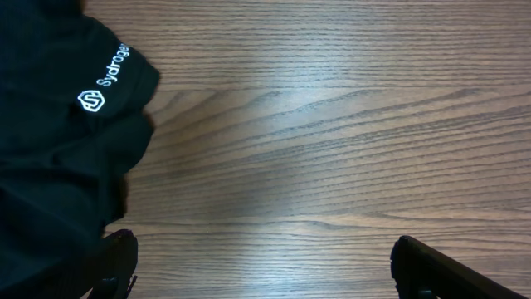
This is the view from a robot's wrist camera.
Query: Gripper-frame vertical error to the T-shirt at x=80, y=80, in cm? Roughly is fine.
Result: It's 3 cm up in the gripper's frame.
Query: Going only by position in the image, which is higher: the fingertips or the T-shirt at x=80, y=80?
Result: In the image, the T-shirt at x=80, y=80 appears higher than the fingertips.
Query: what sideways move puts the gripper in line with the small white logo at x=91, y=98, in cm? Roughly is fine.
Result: Just about 13 cm left.
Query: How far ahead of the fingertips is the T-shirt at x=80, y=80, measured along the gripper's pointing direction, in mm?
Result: Estimated 126 mm.
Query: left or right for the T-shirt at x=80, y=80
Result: Hmm, left.
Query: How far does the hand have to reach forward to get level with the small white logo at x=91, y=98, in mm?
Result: About 122 mm along the axis.
